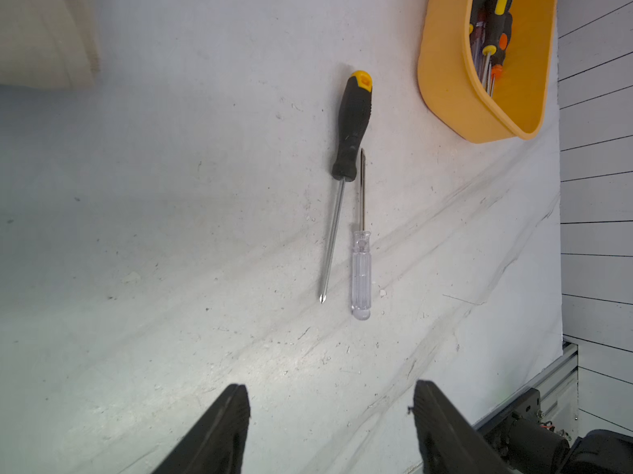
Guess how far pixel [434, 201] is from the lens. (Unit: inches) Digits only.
12.3
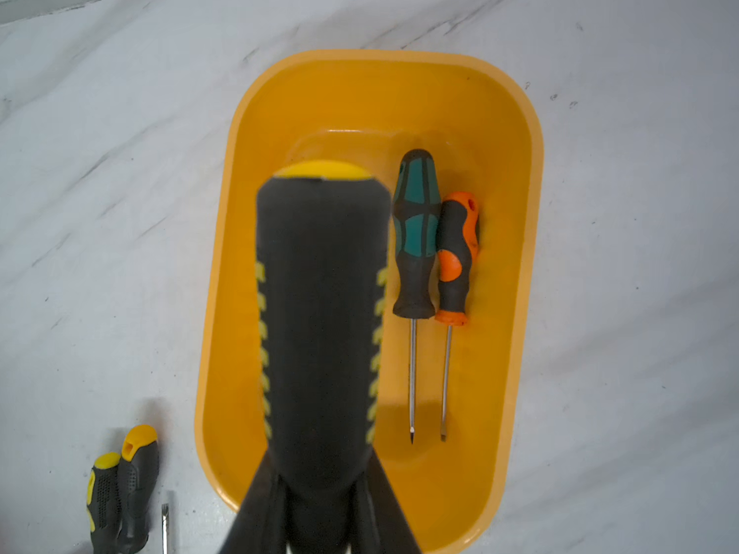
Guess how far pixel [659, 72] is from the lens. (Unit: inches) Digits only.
9.6
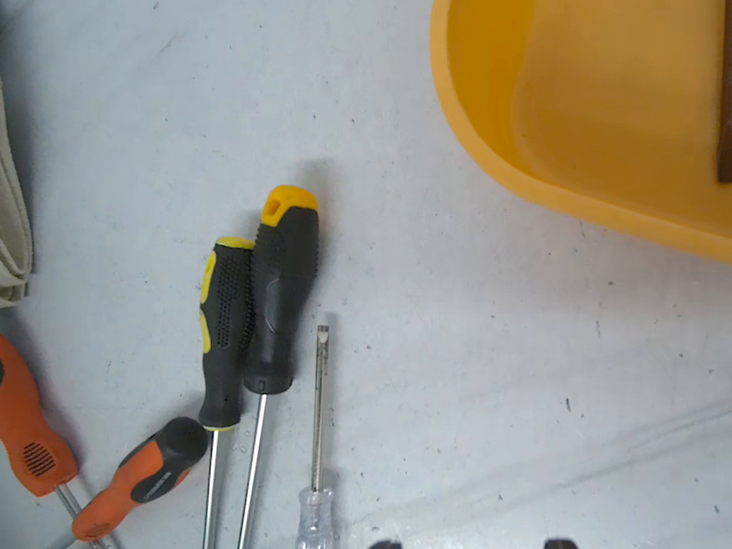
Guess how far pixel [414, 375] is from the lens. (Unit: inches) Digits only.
8.3
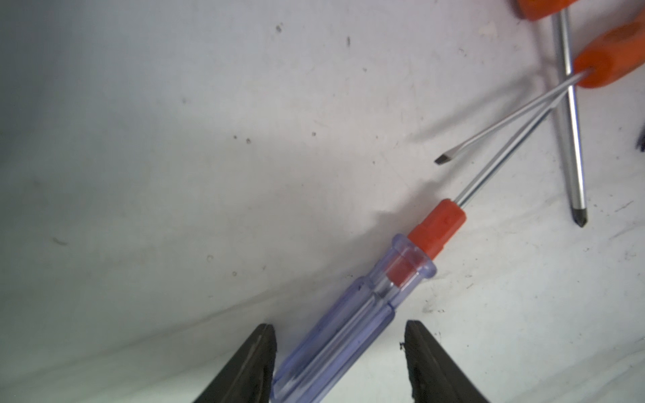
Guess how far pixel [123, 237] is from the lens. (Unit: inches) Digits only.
3.0
